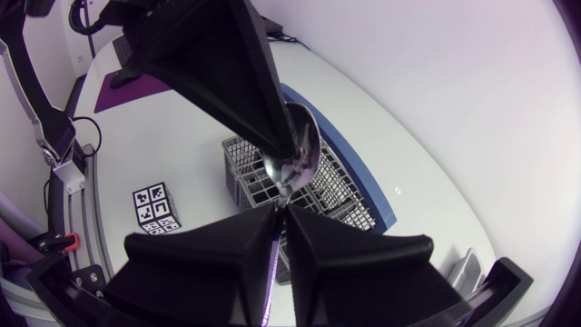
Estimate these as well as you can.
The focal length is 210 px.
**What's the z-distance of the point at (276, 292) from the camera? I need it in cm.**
About 27.0 cm

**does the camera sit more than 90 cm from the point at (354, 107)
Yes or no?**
No

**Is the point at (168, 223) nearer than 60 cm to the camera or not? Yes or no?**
Yes

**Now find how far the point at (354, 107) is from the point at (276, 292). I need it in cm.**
About 57.2 cm

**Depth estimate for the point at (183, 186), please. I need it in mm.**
About 355 mm

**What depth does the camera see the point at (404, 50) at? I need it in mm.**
About 537 mm

